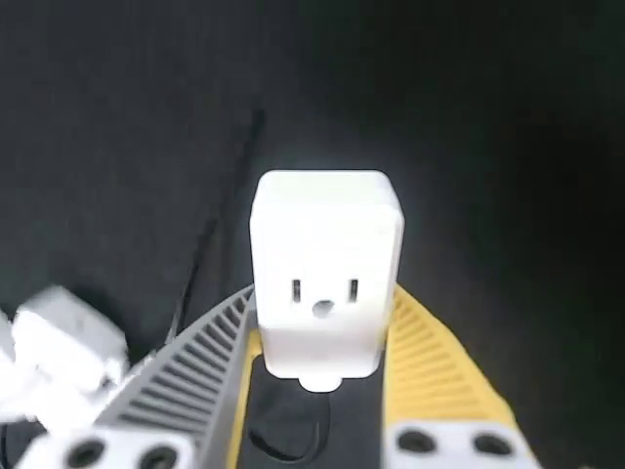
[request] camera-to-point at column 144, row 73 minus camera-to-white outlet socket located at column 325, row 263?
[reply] 0.126m
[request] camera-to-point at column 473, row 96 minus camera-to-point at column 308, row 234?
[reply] 0.093m
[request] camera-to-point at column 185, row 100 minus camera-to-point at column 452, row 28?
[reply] 0.034m
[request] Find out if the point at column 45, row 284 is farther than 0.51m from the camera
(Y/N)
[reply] N
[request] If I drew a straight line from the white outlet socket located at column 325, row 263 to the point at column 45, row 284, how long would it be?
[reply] 0.224m
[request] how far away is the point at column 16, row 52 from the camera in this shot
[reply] 0.243m
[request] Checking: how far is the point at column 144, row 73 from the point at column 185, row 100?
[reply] 0.026m
